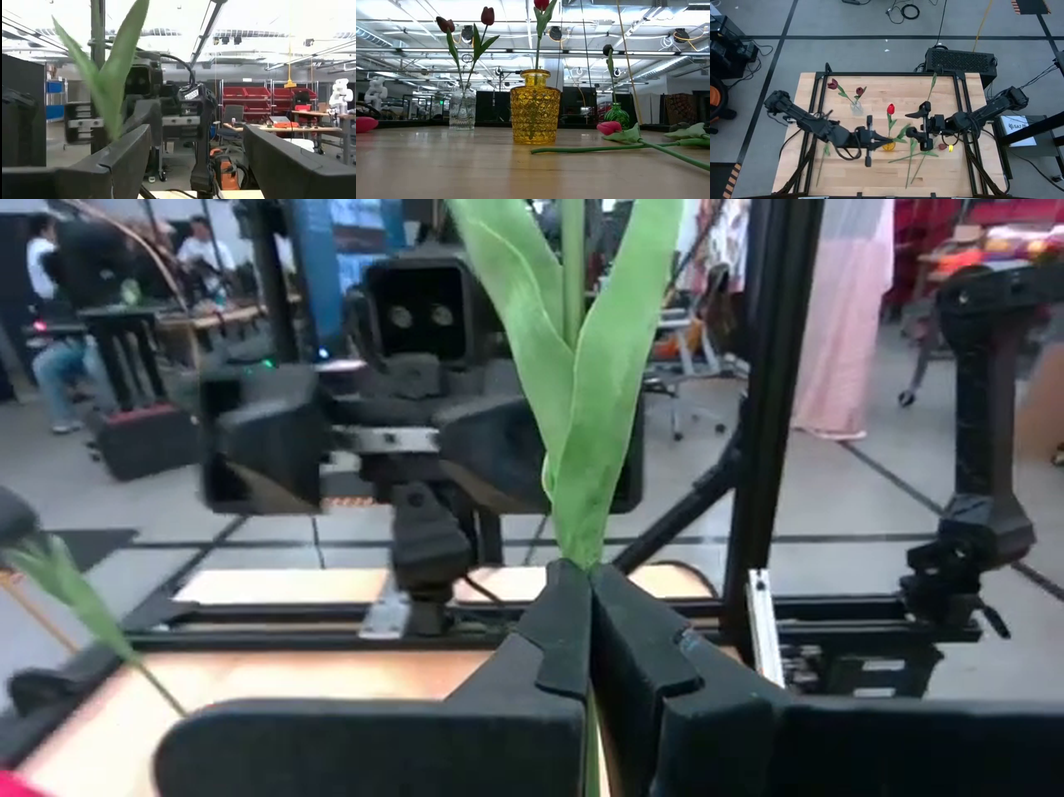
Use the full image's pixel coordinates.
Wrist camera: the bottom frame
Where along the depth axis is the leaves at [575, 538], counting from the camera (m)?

0.11

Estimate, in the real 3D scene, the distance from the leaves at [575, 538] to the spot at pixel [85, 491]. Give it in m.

4.33

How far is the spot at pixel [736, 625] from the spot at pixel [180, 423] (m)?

4.03

